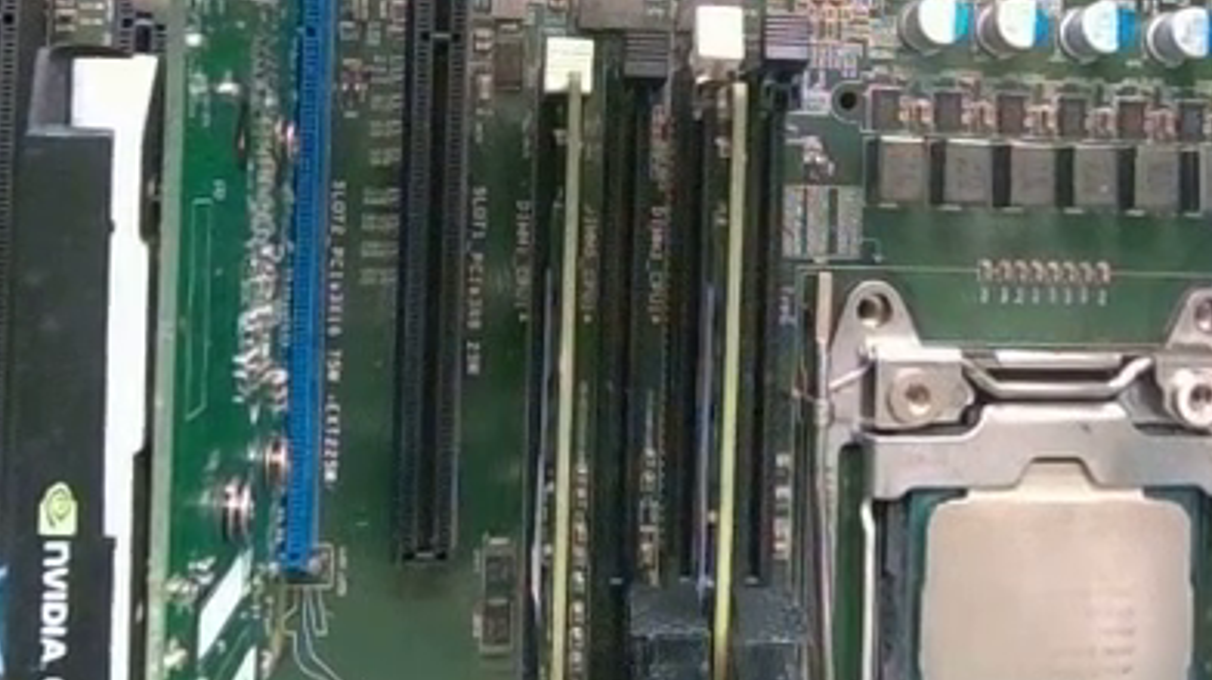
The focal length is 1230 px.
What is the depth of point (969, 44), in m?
0.193
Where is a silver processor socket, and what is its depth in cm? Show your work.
Pixel: (1062, 576)
Edges: (919, 610), (1194, 610)
Span in pixels = 1194 - 919 = 275 px
Physical span: about 4.4 cm
Distance = focal length * physical span / span in pixels = 1230 * 4.4 / 275 = 19.7 cm
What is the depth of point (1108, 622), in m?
0.187
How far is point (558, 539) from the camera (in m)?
0.178
